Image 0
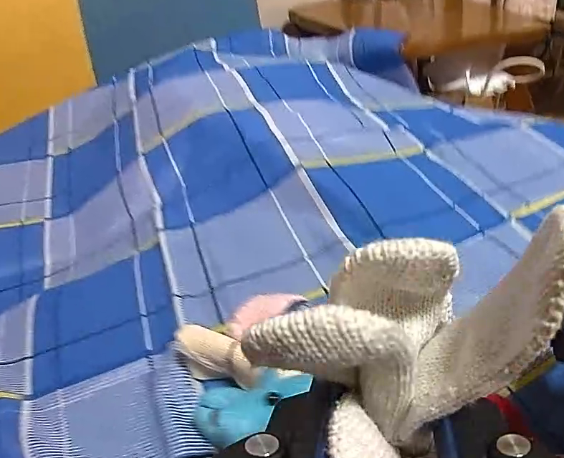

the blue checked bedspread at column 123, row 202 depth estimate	0.549 m
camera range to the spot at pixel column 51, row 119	0.733 m
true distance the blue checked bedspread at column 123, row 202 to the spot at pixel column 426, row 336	0.515 m
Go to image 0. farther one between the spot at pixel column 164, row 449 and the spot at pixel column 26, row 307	the spot at pixel column 26, row 307
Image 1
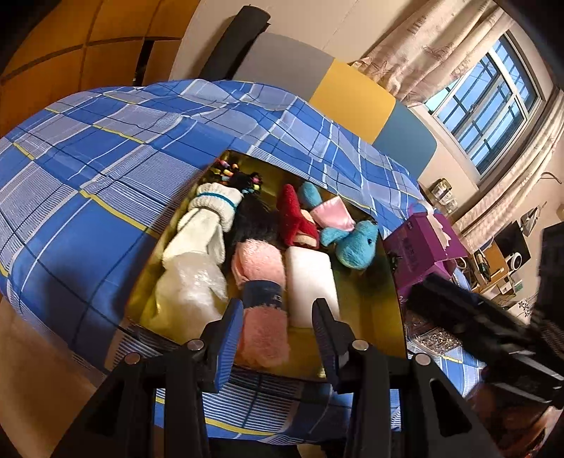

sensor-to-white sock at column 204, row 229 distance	0.210 m
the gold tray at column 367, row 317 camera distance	0.272 m
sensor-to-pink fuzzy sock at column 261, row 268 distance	0.203 m
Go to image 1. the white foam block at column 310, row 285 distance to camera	0.237 m
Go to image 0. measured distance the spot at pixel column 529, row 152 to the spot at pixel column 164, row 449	0.539 m
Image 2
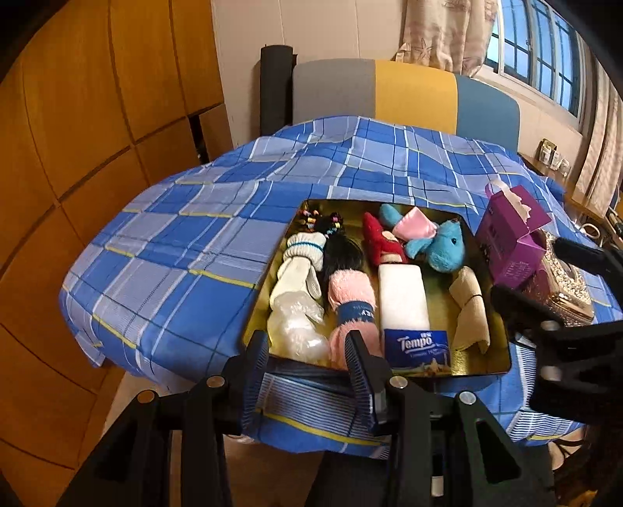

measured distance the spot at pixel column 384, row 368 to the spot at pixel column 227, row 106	1.613 m
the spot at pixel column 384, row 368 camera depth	0.088 m
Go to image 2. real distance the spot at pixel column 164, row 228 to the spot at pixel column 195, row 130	0.851 m
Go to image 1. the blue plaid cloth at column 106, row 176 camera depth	0.225 m
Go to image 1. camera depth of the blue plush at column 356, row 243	0.271 m
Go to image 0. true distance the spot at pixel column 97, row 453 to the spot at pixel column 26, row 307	0.207 m
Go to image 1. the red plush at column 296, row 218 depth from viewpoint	0.265 m
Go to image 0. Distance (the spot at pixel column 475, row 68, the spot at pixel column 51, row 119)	0.940 m
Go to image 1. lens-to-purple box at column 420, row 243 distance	0.247 m
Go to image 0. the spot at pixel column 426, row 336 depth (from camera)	0.098 m
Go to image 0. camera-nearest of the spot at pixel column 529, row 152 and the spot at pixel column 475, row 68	the spot at pixel column 529, row 152
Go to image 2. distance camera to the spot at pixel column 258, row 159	0.696 m
